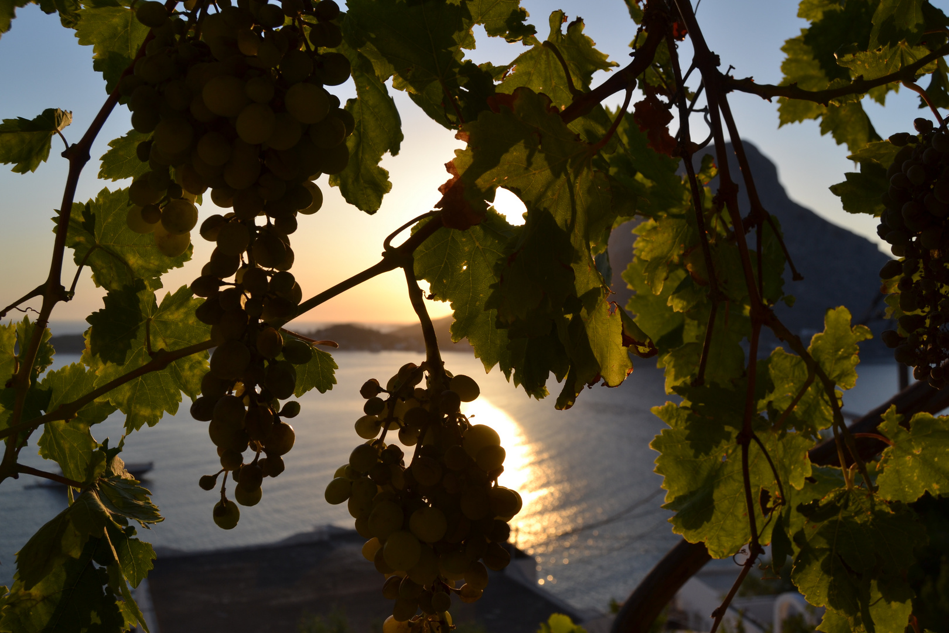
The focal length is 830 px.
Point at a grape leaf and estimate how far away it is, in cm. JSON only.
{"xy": [367, 138], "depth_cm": 62.2}
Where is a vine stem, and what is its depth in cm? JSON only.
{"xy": [696, 204], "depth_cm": 60.1}
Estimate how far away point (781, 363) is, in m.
0.736
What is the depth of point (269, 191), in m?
0.543
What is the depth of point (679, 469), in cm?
69.8
